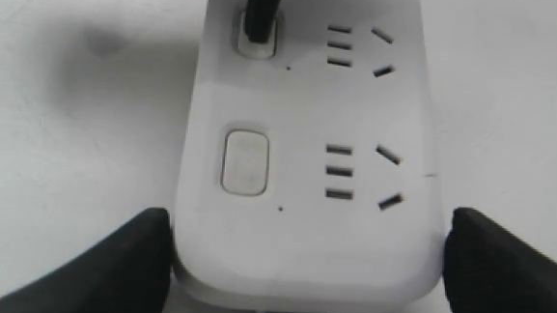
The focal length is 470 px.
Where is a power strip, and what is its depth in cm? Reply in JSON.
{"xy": [310, 213], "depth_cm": 11.9}
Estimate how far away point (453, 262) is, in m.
0.121
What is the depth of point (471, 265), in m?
0.108
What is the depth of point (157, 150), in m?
0.150
